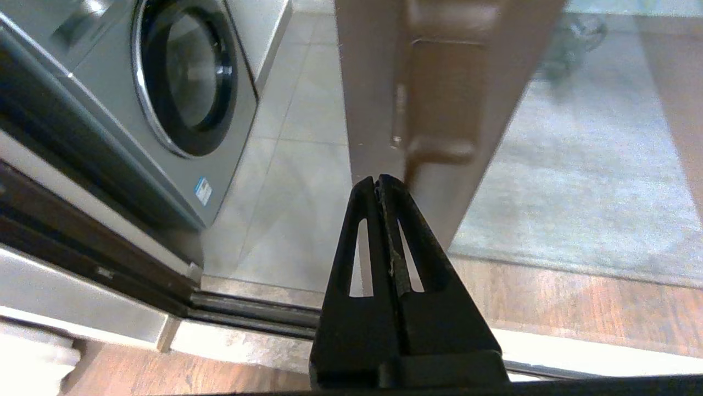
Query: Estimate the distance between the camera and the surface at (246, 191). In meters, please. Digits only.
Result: 1.37
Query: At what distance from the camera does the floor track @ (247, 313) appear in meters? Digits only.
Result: 1.14
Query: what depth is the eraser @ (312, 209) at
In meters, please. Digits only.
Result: no eraser in this image
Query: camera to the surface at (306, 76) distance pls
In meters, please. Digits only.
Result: 1.59
